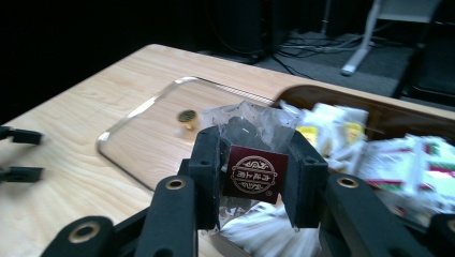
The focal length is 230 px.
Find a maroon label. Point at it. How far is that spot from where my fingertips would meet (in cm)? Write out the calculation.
Where the fingertips would meet: at (245, 141), depth ~ 11.2 cm
Maroon label: at (257, 166), depth ~ 8.7 cm
Ahead = object depth - fingertip depth = 8.7 - 11.2 = -2.5 cm
Right of the fingertips ~ 0.2 cm
Down from the fingertips ~ 0.8 cm
Distance = sqrt(ahead**2 + right**2 + down**2) = sqrt((-2.5)**2 + 0.2**2 + 0.8**2) = 2.6 cm
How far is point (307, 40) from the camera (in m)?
1.937
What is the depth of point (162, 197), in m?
0.063
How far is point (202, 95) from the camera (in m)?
0.466
